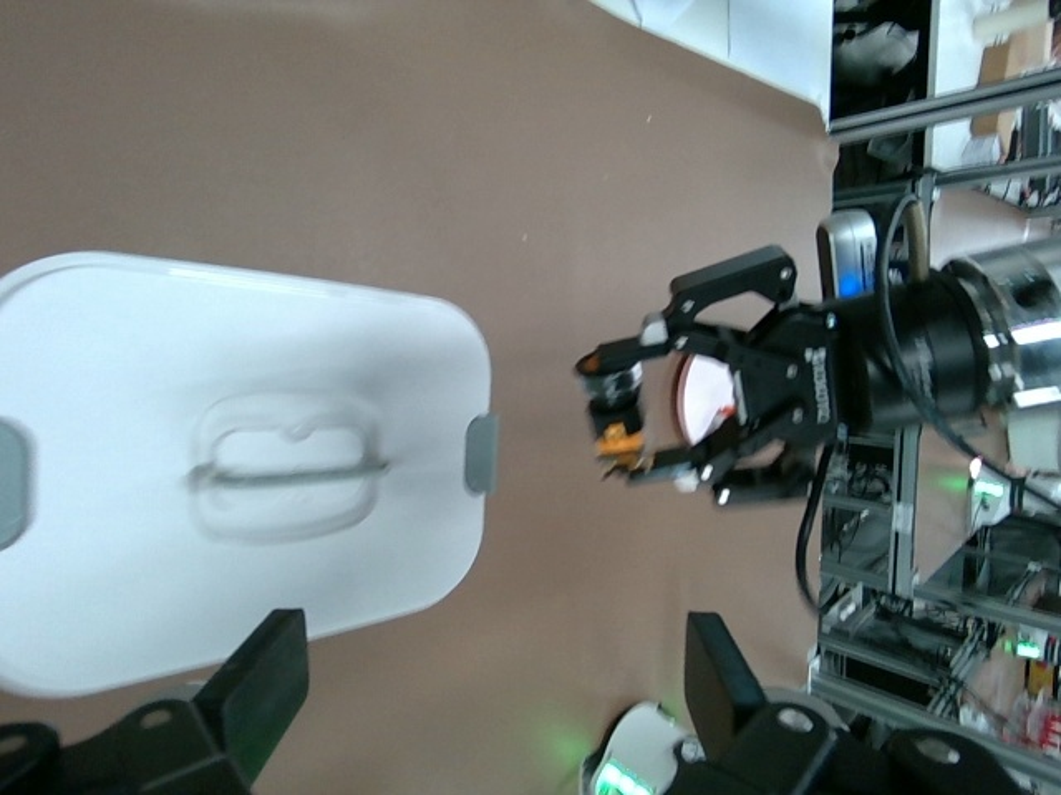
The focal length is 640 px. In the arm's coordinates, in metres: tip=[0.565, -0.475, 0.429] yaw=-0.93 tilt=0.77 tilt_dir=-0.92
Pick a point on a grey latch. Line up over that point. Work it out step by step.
Grey latch: at (12, 439)
Going straight down, the gripper lands at: (180, 490)
Offset right in the picture ≈ -0.073 m
Offset up in the picture ≈ 0.038 m
Picture right, in the arm's axes = (cos(yaw), sin(yaw)) = (cos(-0.93), sin(-0.93)) = (0.598, -0.802)
Picture up, in the arm's axes = (-sin(yaw), cos(yaw)) = (0.802, 0.598)
Move = offset right · picture right + offset up · picture up = -0.073 · (0.598, -0.802) + 0.038 · (0.802, 0.598) = (-0.013, 0.081) m
Target = tip + move = (0.565, -0.475) + (-0.013, 0.081) = (0.552, -0.394) m
Distance to move = √((-0.013)² + 0.081²) = 0.082 m
Lined up before the move (within 0.02 m)? 0.082 ≥ 0.02, so no
